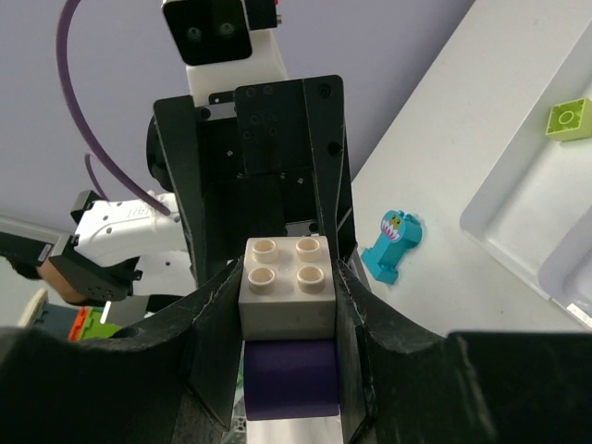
closer: the spot at (275, 276) or the spot at (518, 134) ... the spot at (275, 276)
viewer distance to the spot at (530, 169) ... 0.389 meters
far object the spot at (256, 379) vs the spot at (520, 266) ... the spot at (520, 266)
depth to the spot at (437, 198) ... 0.509 meters
depth reading for the spot at (531, 148) ... 0.381 meters
